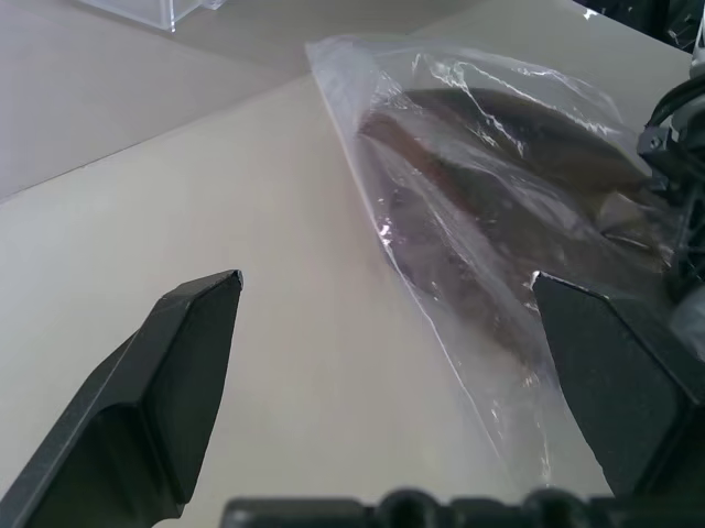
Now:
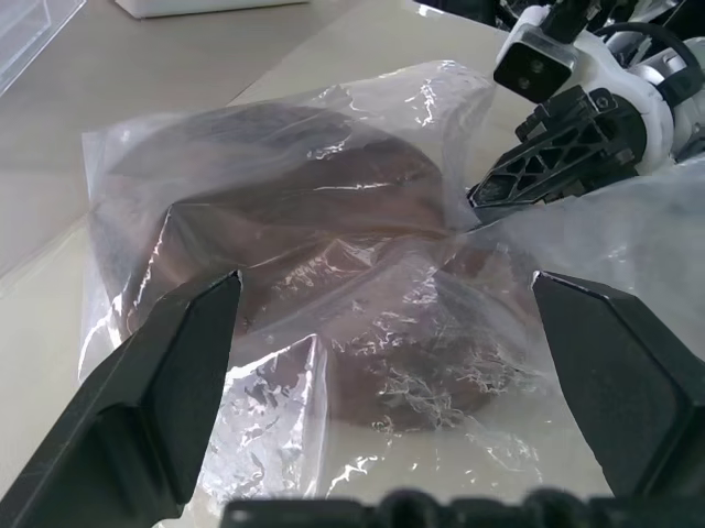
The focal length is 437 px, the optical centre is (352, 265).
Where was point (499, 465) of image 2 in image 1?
hidden
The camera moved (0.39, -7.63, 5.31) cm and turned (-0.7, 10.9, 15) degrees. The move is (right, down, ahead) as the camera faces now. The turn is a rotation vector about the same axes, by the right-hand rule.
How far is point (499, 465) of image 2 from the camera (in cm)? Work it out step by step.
Match in image 1: hidden, so can't triangulate
Estimated depth ≈ 15.5 cm
